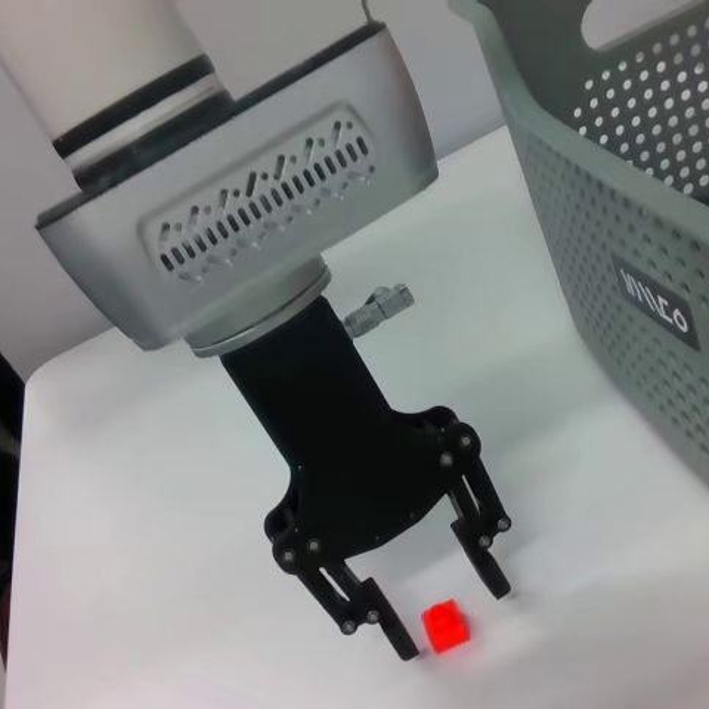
What width must the gripper clear to close on the small red block at 446,625? Tell me briefly.
About 1.8 centimetres, judging by the image.
